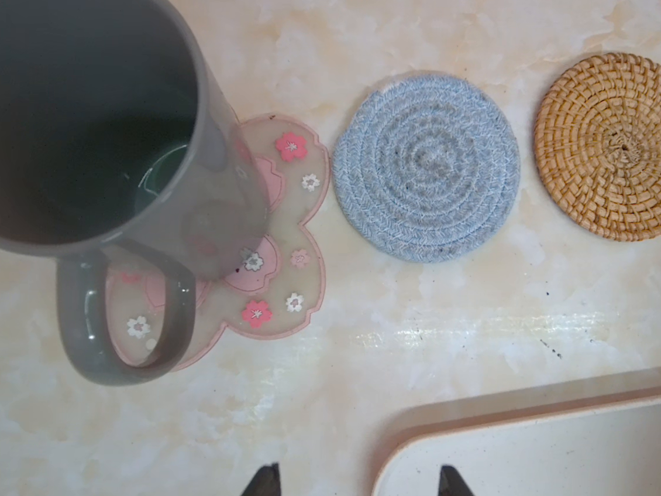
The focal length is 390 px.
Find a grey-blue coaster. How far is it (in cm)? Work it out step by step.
Location: (426, 151)
Edges: (342, 209), (510, 130)
Span in the image = sqrt((510 - 342)^2 + (209 - 130)^2) = 186 px
True span ≈ 10.8 cm
Depth = focal length * true span / span in the image = 390 * 10.8 / 186 = 22.6 cm
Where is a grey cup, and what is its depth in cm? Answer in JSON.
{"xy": [64, 89], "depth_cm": 14.5}
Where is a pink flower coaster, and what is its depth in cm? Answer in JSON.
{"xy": [267, 300], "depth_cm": 21.8}
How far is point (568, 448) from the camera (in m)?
0.212
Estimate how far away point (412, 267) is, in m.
0.224
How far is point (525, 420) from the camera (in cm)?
20.2
